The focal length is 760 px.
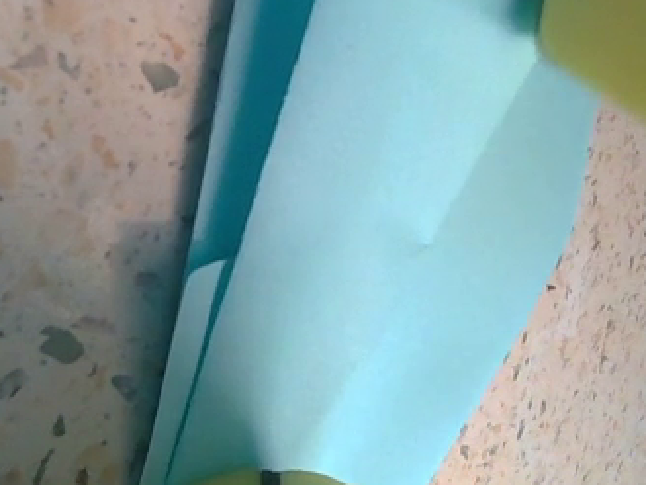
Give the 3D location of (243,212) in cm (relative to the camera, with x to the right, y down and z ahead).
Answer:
(-0.8, -0.3, 7.9)

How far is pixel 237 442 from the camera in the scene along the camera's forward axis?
0.09 meters

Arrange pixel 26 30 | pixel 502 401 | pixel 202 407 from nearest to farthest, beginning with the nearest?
pixel 26 30 → pixel 202 407 → pixel 502 401

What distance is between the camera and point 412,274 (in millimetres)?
101

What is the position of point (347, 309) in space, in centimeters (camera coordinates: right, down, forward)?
(0.3, 0.8, 9.3)

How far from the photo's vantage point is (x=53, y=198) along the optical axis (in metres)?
0.06

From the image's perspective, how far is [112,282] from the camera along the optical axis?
71 millimetres

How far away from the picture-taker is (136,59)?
68mm

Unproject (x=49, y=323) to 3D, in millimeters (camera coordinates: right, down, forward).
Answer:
(-25, 7, 67)

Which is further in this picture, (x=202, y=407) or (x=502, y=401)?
(x=502, y=401)

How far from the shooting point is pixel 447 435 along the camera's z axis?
0.410 feet

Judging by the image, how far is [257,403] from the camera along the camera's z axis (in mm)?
86

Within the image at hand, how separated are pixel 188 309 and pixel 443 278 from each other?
0.136 ft

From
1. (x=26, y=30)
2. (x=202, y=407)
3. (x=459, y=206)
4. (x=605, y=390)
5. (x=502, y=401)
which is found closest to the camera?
(x=26, y=30)

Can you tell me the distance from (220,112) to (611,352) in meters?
0.15

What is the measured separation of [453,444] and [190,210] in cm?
8.0

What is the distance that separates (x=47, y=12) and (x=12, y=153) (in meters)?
0.01

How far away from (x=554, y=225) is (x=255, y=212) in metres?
0.07

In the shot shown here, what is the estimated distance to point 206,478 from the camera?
0.280ft

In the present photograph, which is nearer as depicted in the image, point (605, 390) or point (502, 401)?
point (502, 401)

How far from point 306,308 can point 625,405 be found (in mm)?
155

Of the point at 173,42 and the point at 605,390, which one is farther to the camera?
the point at 605,390

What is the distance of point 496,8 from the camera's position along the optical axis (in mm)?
89
